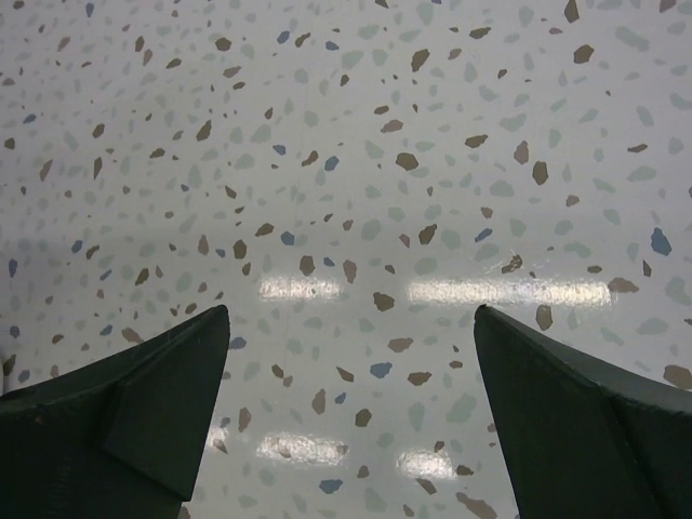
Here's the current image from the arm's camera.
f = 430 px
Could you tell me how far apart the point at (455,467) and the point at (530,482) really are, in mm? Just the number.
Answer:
248
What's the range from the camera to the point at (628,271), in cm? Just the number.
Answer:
32.2
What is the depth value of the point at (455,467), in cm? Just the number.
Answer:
32.6
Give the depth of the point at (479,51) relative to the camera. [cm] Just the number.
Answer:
38.5
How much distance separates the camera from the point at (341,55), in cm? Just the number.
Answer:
42.0
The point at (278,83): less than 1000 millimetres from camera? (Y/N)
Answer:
Y
